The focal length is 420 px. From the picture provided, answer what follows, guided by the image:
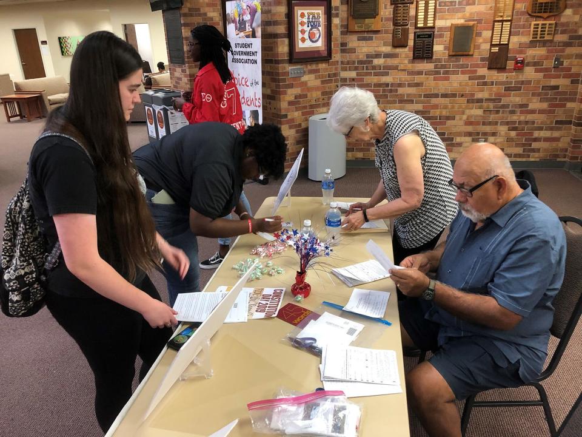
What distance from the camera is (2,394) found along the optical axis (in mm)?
2164

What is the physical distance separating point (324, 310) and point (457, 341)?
0.51m

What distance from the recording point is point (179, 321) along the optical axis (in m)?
1.46

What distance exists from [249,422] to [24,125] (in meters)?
9.92

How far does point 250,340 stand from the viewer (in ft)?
4.54

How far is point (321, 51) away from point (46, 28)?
1194cm

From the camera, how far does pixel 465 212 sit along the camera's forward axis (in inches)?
62.1

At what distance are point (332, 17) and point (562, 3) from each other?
8.08 ft

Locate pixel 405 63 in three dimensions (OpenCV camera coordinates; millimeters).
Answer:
(1368, -1845, 4988)

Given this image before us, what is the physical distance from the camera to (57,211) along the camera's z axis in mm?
1006

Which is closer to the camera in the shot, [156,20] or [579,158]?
[579,158]

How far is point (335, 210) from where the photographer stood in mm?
2207

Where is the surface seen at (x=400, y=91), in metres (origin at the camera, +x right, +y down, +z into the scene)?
(1.34, -1.54, 5.11)

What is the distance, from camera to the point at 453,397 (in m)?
1.46

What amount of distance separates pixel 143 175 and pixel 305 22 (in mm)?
3490

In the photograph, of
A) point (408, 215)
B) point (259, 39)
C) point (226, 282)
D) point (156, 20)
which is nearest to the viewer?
point (226, 282)

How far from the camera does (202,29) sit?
11.3 ft

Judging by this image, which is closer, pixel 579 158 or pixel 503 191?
pixel 503 191

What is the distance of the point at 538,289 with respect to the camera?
4.40 ft

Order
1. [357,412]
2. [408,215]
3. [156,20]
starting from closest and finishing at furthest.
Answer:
[357,412] → [408,215] → [156,20]

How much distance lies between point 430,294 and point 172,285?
1.25 m

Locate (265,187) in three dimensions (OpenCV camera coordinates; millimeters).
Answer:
(-307, -364, 4984)

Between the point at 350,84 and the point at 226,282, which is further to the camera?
the point at 350,84
